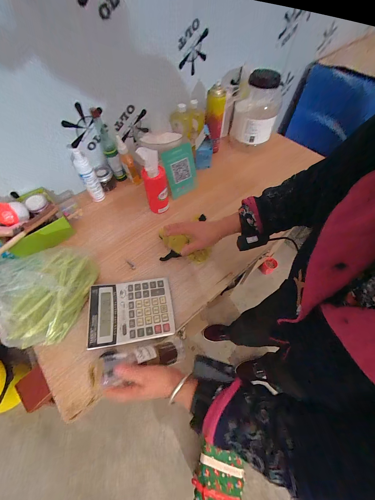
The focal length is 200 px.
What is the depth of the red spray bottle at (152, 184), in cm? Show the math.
Opposite edges: (147, 147), (162, 213)
Actual span ≈ 20.9 cm
Span in the image = √((162 - 147)² + (213 - 147)²) = 68 px
Distance from the camera = focal length × actual span / span in the image = 200 × 20.9 / 68 = 61.5 cm
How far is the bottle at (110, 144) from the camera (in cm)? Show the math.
Opposite edges: (95, 107), (120, 181)
Actual span ≈ 26.8 cm
Span in the image = √((120 - 95)² + (181 - 107)²) = 78 px
Distance from the camera = focal length × actual span / span in the image = 200 × 26.8 / 78 = 68.7 cm
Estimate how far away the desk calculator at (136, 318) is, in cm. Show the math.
Opposite edges: (88, 319), (173, 309)
Actual span ≈ 21.4 cm
Span in the image = √((173 - 88)² + (319 - 309)²) = 86 px
Distance from the camera = focal length × actual span / span in the image = 200 × 21.4 / 86 = 49.8 cm
